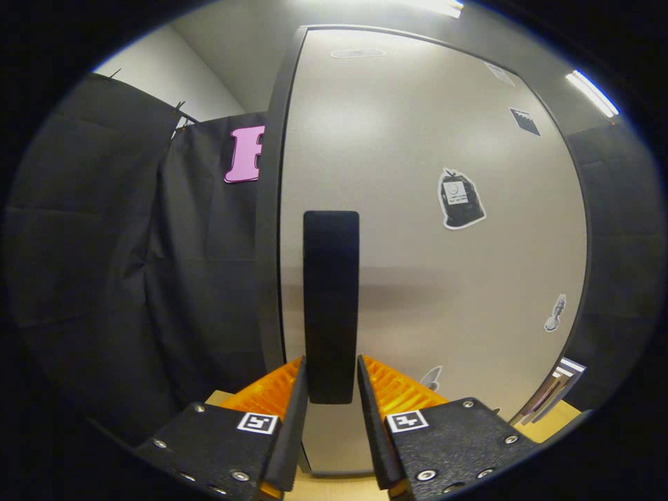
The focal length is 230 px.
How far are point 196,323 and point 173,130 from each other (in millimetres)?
967

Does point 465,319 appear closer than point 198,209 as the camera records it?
Yes

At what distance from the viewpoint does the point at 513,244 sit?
0.131 meters

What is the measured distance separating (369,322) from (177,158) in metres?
1.017

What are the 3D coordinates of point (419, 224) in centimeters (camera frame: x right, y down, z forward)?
(5.2, -1.9, 13.2)

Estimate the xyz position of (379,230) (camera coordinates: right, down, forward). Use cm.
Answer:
(2.7, -1.3, 13.2)

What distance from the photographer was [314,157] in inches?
5.24

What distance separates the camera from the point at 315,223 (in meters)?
0.106

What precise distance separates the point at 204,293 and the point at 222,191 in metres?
0.424

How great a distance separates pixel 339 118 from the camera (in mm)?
133

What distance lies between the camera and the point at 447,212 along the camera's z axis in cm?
13.1

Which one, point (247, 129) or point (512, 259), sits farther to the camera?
point (247, 129)

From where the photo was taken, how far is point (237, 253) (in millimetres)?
708

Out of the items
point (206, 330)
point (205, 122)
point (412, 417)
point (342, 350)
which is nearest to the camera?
point (412, 417)

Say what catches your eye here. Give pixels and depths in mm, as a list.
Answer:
- shut cabinet door (442, 278): 131 mm
- vertical handle (331, 299): 107 mm

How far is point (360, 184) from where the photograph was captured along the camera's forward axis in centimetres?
13.2

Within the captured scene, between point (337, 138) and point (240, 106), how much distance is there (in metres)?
2.454

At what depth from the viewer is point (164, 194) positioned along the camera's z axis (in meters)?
0.664
